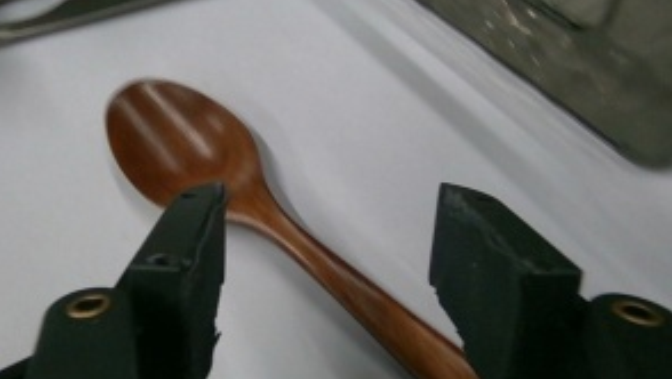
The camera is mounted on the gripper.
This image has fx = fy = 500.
Pick the farther one: the spot at pixel (195, 19) or the spoon @ (177, 138).
Answer: spot at pixel (195, 19)
Next: the spot at pixel (3, 92) or the spot at pixel (403, 122), which is closer to the camera?
Answer: spot at pixel (403, 122)
is the spot at pixel (42, 106) further away than 9 cm from cam
Write 1 for yes and 0 for no.
Answer: 1
